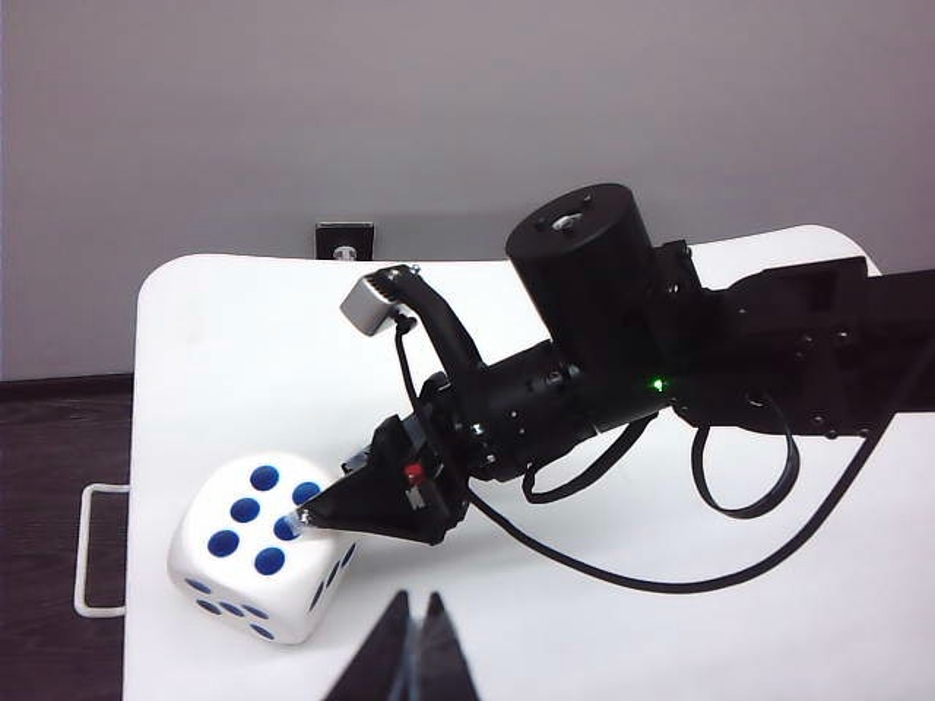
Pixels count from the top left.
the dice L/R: left
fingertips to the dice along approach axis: 0.172 m
